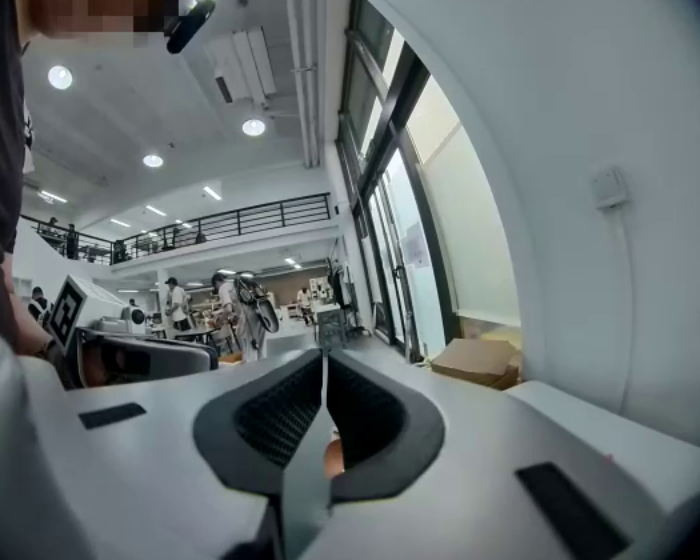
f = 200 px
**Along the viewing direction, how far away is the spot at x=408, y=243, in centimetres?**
About 215.0 centimetres.

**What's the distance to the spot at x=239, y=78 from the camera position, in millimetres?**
2347 millimetres.

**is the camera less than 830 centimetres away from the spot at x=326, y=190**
Yep

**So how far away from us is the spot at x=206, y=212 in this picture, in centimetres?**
Around 468.4 centimetres.

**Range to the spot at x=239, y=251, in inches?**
It's roughly 190.5 inches from the lens.

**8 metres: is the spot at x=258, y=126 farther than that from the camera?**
Nope

